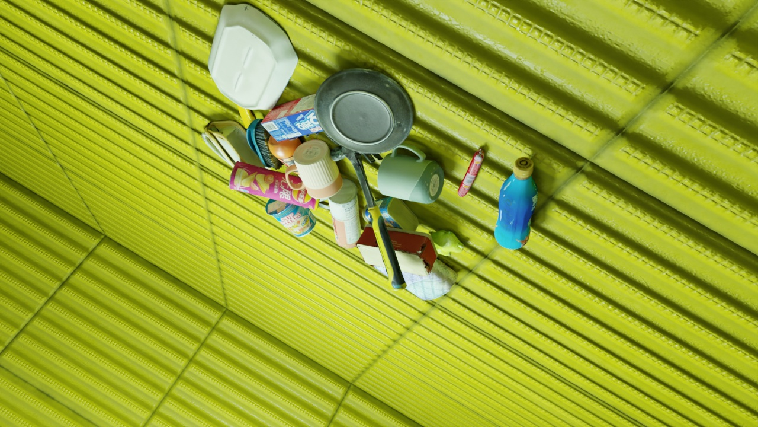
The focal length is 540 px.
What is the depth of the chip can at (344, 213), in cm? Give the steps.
Opposite edges: (343, 178), (350, 248)
Real size parallel to the image plane ≈ 16.9 cm
Size in pixels = √((350 − 343)² + (248 − 178)²) = 70 px
Distance = focal length × real size ÷ size in pixels = 540 × 16.9 ÷ 70 = 130.4 cm
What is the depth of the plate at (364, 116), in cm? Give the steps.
Opposite edges: (314, 109), (414, 109)
Real size parallel to the image plane ≈ 17.5 cm
Size in pixels = 414 − 314 = 100 px
Distance = focal length × real size ÷ size in pixels = 540 × 17.5 ÷ 100 = 94.5 cm
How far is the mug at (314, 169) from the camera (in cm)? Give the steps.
Opposite edges: (305, 141), (328, 198)
Real size parallel to the image plane ≈ 13.3 cm
Size in pixels = √((328 − 305)² + (198 − 141)²) = 61 px
Distance = focal length × real size ÷ size in pixels = 540 × 13.3 ÷ 61 = 117.7 cm
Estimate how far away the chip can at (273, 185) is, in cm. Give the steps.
Opposite edges: (229, 179), (317, 201)
Real size parallel to the image plane ≈ 21.4 cm
Size in pixels = √((317 − 229)² + (201 − 179)²) = 91 px
Distance = focal length × real size ÷ size in pixels = 540 × 21.4 ÷ 91 = 127.0 cm
